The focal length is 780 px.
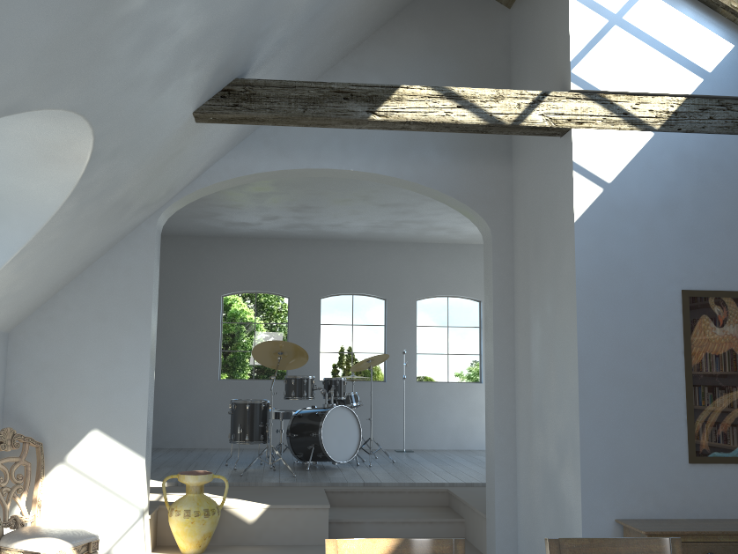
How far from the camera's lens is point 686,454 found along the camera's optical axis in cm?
475

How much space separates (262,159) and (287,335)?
5370 mm

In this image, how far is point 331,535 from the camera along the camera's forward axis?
6.65 m

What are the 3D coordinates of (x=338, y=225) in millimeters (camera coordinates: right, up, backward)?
(-395, 662, -10112)

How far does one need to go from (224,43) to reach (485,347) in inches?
127

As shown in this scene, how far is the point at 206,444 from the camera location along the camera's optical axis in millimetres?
10655

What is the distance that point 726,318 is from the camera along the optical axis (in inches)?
192

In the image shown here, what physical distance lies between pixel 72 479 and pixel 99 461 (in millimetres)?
221

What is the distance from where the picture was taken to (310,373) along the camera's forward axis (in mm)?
10932

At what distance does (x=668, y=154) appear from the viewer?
4.98 meters

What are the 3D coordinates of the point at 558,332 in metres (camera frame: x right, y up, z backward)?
(1.22, -0.36, -5.08)

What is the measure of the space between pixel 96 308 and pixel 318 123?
2.23 meters

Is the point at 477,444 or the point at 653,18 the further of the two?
the point at 477,444

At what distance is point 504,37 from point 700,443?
344 centimetres

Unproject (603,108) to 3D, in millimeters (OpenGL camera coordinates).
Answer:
(1484, 1065, -4985)

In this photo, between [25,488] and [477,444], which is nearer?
[25,488]

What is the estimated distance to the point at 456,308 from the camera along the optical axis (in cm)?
1139

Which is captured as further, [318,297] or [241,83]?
[318,297]

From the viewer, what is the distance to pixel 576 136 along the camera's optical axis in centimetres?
493

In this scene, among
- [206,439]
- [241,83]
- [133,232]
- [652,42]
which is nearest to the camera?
[241,83]

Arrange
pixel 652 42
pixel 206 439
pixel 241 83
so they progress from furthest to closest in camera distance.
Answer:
1. pixel 206 439
2. pixel 652 42
3. pixel 241 83

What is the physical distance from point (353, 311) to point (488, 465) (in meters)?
5.36

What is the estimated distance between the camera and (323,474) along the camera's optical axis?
8.10m
